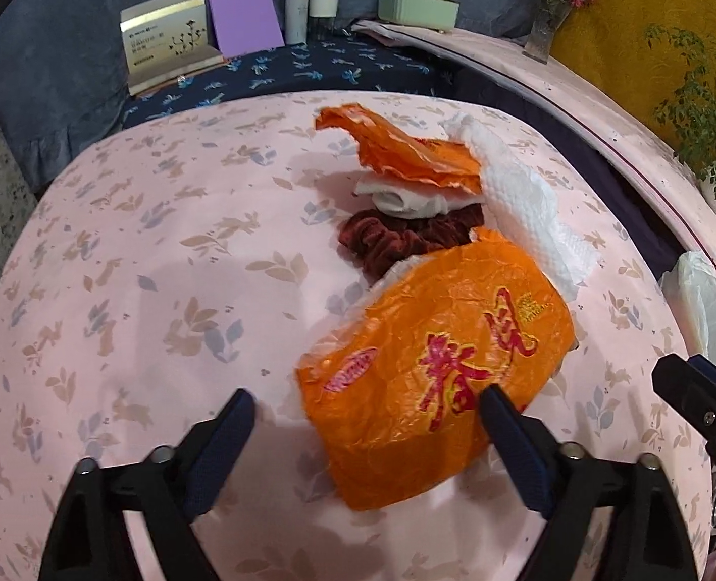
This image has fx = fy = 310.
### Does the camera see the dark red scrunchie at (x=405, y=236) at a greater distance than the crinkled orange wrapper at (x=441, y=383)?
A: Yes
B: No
A

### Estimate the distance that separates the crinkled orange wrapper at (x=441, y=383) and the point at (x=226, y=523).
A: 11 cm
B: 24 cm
A

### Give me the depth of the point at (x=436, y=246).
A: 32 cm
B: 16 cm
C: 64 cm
B

